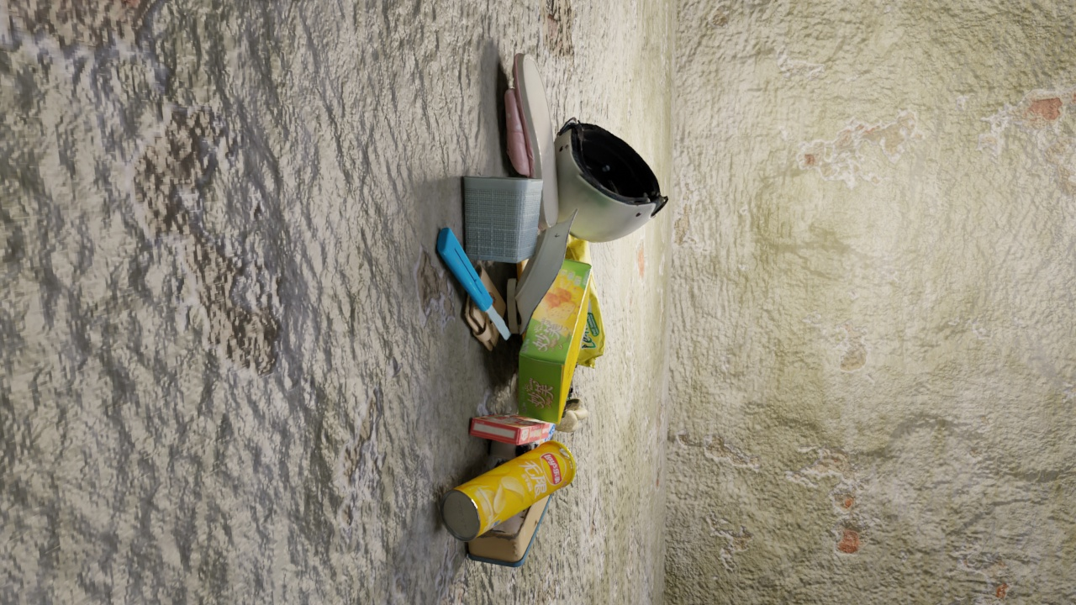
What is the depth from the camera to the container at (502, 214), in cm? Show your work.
Opposite edges: (502, 177), (502, 262)
True size parallel to the image plane ≈ 11.5 cm
Size in the image = 262 - 177 = 85 px
Focal length ≈ 770 px
Distance = focal length · true size / size in the image = 770 · 11.5 / 85 = 104.2 cm
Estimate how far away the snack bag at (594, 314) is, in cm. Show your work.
Opposite edges: (577, 238), (592, 367)
True size parallel to the image plane ≈ 24.2 cm
Size in the image = √((592 - 577)² + (367 - 238)²) = 130 px
Distance = focal length · true size / size in the image = 770 · 24.2 / 130 = 143.3 cm
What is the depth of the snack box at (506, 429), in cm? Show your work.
Opposite edges: (470, 420), (550, 437)
True size parallel to the image plane ≈ 12.1 cm
Size in the image = √((550 - 470)² + (437 - 420)²) = 82 px
Distance = focal length · true size / size in the image = 770 · 12.1 / 82 = 113.6 cm
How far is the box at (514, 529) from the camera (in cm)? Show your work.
Opposite edges: (465, 549), (550, 499)
True size parallel to the image plane ≈ 14.4 cm
Size in the image = √((550 - 465)² + (549 - 499)²) = 99 px
Distance = focal length · true size / size in the image = 770 · 14.4 / 99 = 112.0 cm
